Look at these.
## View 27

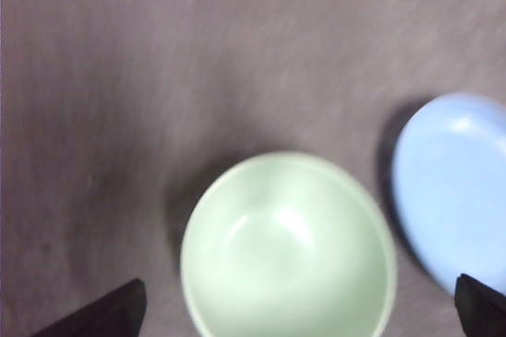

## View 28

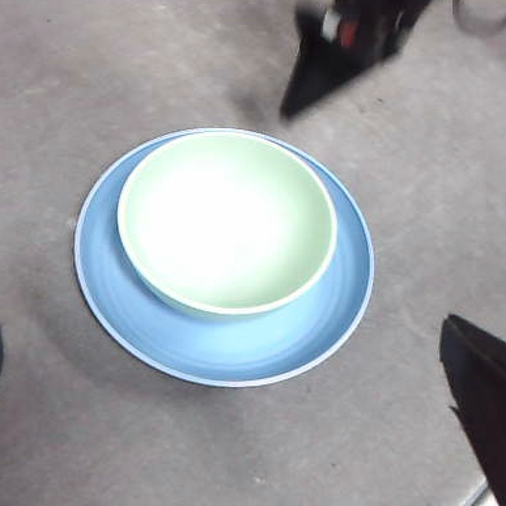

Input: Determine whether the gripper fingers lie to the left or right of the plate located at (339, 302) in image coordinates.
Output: Left
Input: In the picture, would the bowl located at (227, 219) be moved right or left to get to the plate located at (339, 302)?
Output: Right
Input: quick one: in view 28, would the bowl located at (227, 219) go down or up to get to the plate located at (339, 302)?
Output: Down
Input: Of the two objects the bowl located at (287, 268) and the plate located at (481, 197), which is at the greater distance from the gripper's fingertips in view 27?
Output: The plate
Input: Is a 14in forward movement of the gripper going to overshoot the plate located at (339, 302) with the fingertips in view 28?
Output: Yes
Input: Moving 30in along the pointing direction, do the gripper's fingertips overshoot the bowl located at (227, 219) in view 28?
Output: Yes
